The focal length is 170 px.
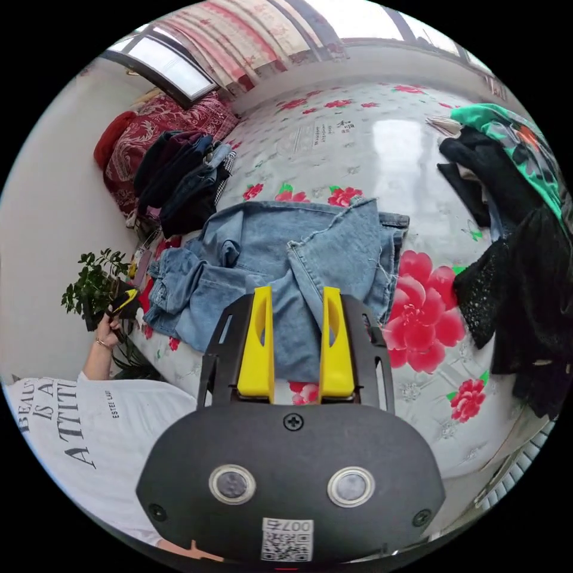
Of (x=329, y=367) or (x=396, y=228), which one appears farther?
(x=396, y=228)

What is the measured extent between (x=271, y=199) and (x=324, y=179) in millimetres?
163

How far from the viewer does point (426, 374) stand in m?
0.19

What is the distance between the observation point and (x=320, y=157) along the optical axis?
413 mm

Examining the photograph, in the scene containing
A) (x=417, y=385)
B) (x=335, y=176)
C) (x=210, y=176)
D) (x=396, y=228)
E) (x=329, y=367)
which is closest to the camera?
(x=329, y=367)

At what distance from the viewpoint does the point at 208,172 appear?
18.68 inches

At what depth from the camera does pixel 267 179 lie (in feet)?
1.60

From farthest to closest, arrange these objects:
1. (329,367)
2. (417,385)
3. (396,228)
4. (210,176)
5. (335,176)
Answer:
(210,176), (335,176), (396,228), (417,385), (329,367)

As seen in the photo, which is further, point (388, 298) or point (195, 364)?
point (195, 364)

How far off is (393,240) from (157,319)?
0.77 metres

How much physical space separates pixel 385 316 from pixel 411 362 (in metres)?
0.09

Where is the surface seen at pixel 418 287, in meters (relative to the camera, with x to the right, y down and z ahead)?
(0.222, -0.012, 0.231)

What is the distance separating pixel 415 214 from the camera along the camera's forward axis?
256mm

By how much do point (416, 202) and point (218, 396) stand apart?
1.419 feet

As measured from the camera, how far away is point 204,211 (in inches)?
20.43

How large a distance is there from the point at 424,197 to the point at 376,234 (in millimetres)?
171

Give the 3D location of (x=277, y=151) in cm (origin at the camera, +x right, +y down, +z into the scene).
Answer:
(-3.4, -57.0, 52.9)

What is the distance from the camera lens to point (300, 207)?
375 millimetres

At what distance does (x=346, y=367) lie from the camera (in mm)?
66

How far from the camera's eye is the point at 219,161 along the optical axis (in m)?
0.49

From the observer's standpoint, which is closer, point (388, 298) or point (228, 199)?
point (388, 298)

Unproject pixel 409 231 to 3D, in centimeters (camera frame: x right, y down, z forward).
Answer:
(23.7, -12.0, 25.6)
